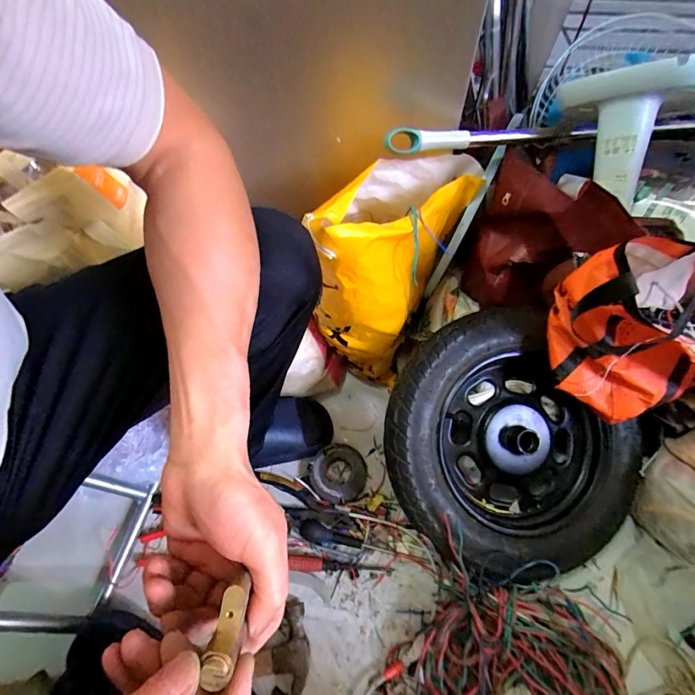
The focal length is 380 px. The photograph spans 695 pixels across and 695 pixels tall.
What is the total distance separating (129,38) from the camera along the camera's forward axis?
0.754 ft

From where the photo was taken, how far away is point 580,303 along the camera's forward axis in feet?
1.463

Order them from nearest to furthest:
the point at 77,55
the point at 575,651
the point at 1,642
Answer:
the point at 77,55, the point at 575,651, the point at 1,642

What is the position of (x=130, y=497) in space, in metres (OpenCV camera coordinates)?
(-0.361, 0.249, 0.633)

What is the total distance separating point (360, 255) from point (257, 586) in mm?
350

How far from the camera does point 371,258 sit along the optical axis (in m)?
0.473

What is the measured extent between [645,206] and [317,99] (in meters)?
0.469

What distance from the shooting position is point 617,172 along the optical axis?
472mm

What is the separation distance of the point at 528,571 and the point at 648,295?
1.294 ft

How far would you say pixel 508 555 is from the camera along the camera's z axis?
20.63 inches

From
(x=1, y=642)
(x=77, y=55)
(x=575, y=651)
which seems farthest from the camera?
(x=1, y=642)

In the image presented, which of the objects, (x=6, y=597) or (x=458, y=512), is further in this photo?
(x=6, y=597)

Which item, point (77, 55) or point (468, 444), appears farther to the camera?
point (468, 444)

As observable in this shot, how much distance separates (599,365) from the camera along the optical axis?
0.510 metres

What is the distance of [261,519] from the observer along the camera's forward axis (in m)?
0.238

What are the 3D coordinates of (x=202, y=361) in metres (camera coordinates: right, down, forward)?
(-0.101, 0.009, 0.265)

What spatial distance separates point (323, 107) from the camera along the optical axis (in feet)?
1.691

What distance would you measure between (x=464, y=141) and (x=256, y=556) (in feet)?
1.756

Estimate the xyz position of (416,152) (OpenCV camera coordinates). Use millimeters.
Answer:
(91, -257, 500)

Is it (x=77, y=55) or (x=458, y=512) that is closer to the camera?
(x=77, y=55)

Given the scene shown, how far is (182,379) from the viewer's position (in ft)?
0.875

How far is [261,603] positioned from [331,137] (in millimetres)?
556

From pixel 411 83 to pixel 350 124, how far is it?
0.333 ft
